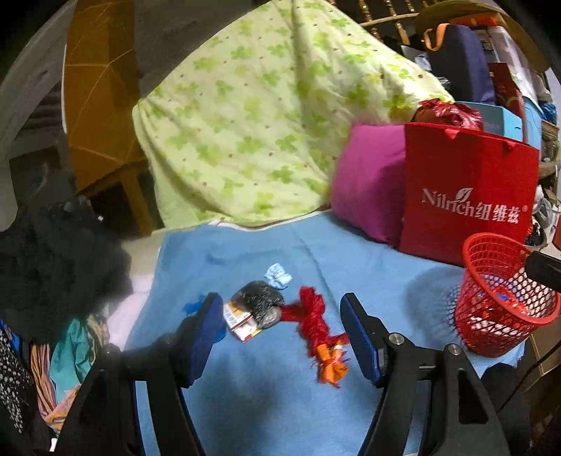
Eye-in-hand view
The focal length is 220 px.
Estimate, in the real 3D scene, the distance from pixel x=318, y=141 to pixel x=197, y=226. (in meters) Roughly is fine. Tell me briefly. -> A straight line from pixel x=318, y=141 to pixel x=197, y=226 would be 0.66m long.
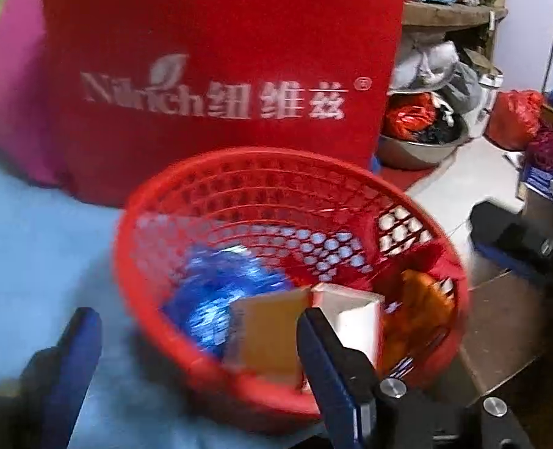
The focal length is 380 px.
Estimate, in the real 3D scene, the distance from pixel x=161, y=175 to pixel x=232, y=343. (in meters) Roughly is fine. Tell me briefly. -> A straight line from pixel x=161, y=175 to pixel x=232, y=343 would be 0.14m long.
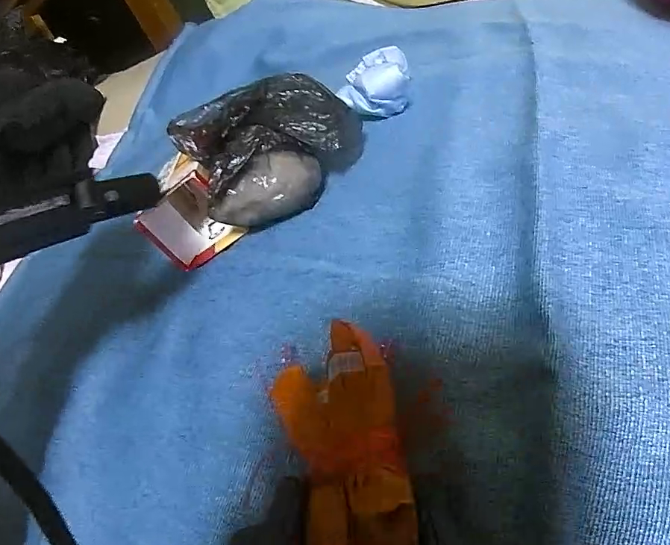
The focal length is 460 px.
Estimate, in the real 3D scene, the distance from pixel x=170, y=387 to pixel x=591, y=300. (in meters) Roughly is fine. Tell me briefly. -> A straight line from pixel x=170, y=387 to pixel x=591, y=300 would be 0.17m long.
